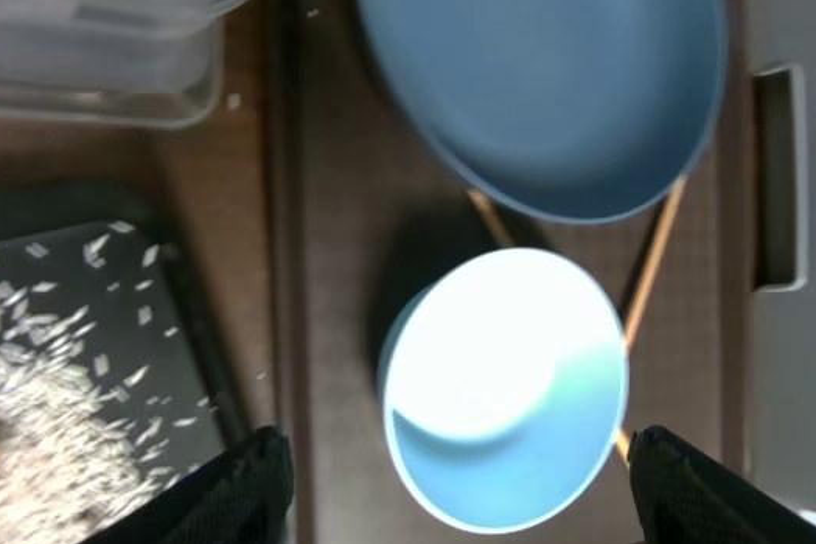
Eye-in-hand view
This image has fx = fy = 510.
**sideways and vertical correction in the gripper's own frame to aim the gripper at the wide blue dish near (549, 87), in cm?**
The gripper should go 4.9 centimeters to the right and 4.3 centimeters up.

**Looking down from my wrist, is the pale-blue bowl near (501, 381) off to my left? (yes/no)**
No

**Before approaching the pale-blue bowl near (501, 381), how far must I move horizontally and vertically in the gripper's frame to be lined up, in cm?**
The alignment correction needed for the pale-blue bowl near (501, 381) in the tool frame is 2.2 centimeters to the right and 8.9 centimeters down.

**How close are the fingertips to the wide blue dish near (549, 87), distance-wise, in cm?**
22.9 centimeters from the fingertips.

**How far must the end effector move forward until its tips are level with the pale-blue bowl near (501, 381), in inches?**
Looks like 5.3 inches.

